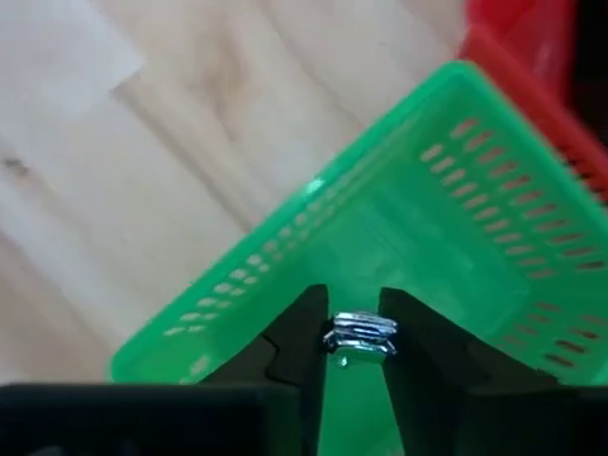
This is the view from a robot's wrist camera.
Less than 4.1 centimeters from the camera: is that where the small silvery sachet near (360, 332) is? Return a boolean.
false

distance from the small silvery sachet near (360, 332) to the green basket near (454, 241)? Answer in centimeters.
approx. 11.9 centimeters

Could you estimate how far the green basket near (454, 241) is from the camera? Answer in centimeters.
approx. 18.7 centimeters

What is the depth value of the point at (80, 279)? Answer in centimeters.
approx. 17.7 centimeters

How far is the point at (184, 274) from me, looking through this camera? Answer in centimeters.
approx. 18.0 centimeters

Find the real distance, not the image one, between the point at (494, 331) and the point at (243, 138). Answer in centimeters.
approx. 14.4 centimeters

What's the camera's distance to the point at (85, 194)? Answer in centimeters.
approx. 18.1 centimeters

